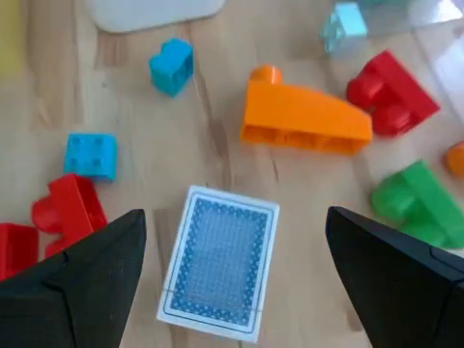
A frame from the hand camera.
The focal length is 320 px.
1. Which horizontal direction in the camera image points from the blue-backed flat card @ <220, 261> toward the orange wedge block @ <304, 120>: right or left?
right
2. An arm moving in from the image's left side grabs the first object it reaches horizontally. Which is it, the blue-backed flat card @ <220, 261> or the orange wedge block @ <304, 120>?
the blue-backed flat card
